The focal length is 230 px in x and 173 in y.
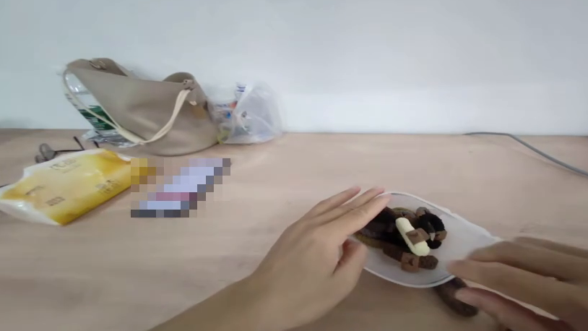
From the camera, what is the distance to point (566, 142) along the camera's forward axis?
41.5cm

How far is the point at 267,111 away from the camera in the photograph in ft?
1.721

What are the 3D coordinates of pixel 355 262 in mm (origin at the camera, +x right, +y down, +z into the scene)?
(44, 91, 160)

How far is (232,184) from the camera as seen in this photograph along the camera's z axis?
0.440 metres

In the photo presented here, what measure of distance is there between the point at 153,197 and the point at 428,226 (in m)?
0.422

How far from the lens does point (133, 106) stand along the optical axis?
45.1 centimetres

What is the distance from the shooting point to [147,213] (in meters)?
0.428

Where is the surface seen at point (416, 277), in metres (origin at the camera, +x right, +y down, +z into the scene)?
(0.112, 0.137, 0.197)

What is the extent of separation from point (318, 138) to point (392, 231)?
0.365 metres

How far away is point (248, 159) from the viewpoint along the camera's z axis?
19.59 inches

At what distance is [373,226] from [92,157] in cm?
47.5

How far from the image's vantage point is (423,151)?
439 mm

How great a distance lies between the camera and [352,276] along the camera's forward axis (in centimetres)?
15.3

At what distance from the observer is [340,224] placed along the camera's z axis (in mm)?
163

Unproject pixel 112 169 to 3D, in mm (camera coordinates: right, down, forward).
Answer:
(-290, 6, 457)
